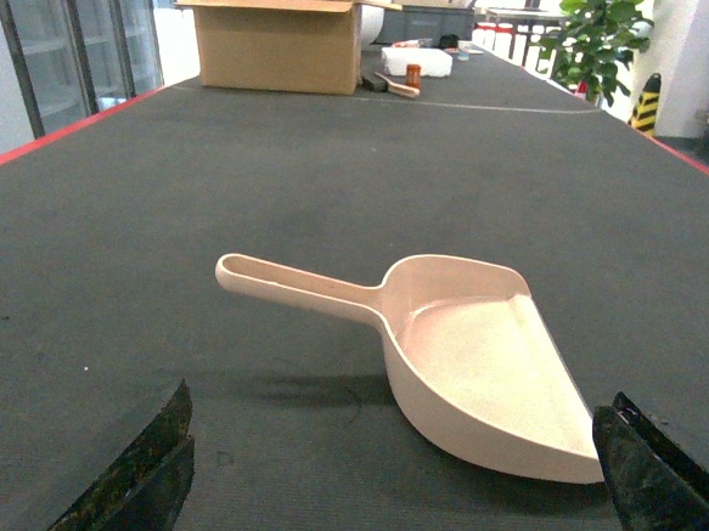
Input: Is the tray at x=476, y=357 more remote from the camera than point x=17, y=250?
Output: No.
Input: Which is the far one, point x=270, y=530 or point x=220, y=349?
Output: point x=220, y=349
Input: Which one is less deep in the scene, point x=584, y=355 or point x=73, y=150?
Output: point x=584, y=355
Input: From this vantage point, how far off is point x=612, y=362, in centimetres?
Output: 43.5
